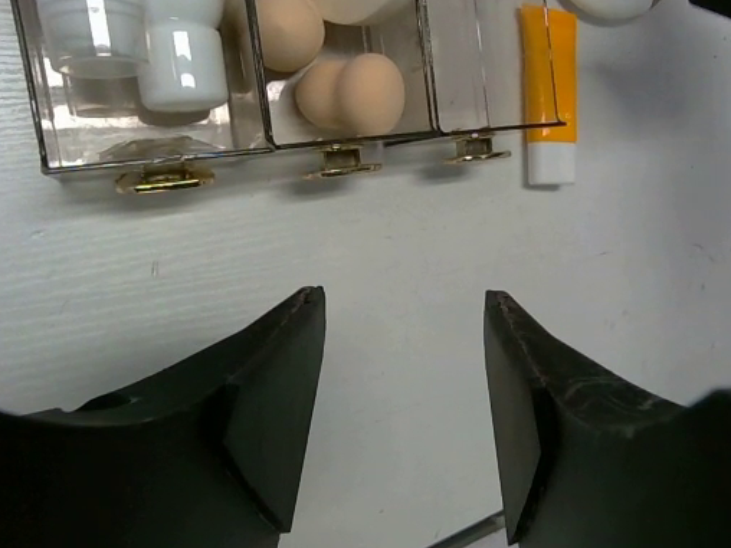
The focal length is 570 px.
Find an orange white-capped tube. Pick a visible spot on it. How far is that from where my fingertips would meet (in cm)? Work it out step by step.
Where the fingertips would meet: at (401, 302), depth ≈ 14.9 cm
Orange white-capped tube: at (550, 30), depth ≈ 36.7 cm
Ahead = object depth − fingertip depth = 36.7 − 14.9 = 21.8 cm
Right of the fingertips ≈ 8.9 cm
Down from the fingertips ≈ -15.2 cm
Distance = √(ahead² + right² + down²) = √(21.8² + 8.9² + (-15.2)²) = 28.0 cm
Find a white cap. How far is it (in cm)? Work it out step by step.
Pixel: (182, 81)
Opposite edges: (184, 20), (184, 111)
Span in pixels = 111 − 20 = 91 px
Actual span ≈ 3.6 cm
Distance from the camera = focal length × actual span / span in pixels = 570 × 3.6 / 91 = 22.5 cm
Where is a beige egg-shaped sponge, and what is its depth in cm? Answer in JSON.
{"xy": [291, 23], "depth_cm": 24.0}
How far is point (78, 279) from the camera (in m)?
0.249
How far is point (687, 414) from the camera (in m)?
0.040
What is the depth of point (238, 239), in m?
0.283
